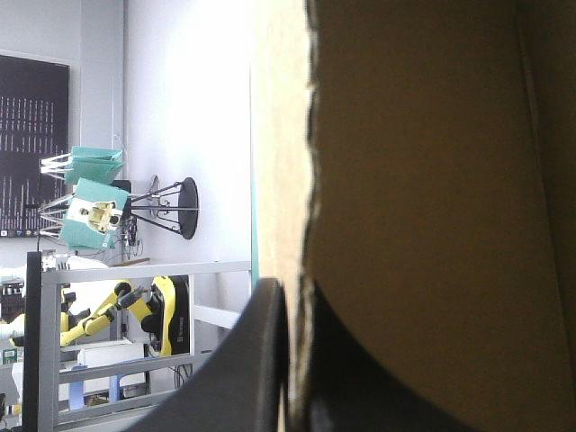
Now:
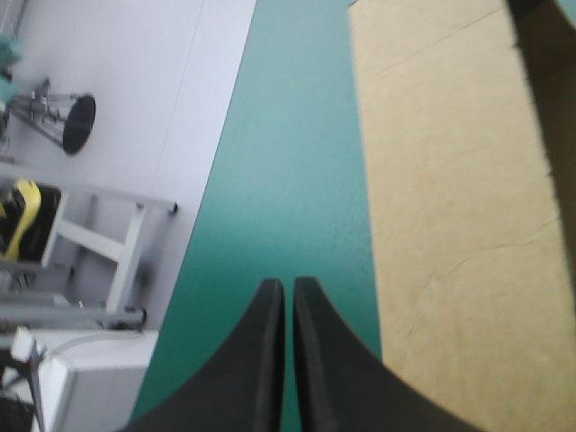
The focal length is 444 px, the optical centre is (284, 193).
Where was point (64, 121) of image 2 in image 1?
[175, 209]
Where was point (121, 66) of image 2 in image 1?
[208, 146]
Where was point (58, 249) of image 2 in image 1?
[200, 333]
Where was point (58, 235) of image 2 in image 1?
[195, 319]
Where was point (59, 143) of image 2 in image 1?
[178, 231]
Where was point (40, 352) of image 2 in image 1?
out of view
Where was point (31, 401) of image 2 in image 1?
out of view
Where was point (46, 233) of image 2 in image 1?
[187, 320]
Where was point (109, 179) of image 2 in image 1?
[223, 253]
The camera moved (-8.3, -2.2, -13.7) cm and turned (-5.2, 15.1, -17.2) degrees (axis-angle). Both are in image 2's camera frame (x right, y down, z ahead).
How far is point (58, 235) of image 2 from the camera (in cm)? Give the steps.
Match in image 1: (195, 319)
Lens distortion: small
With the camera's turn undone = (195, 319) rotated by (5.2, -15.1, 17.2) degrees = (37, 235)
Disparity in x = 37 - 58 = -21 px
Pixels from centre = 37 - 284 = -247 px
Depth = (focal length · move right - pixels from centre · move ahead) / disparity = (444 · (-8.3) - (-247) · (-13.7)) / (-21) = (-3685.2 - 3383.9) / (-21) = -7069.1 / (-21) = 336.6 cm
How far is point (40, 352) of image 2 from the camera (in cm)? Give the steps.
Match in image 1: out of view, so can't triangulate
Depth by eye ≈ 149.3 cm
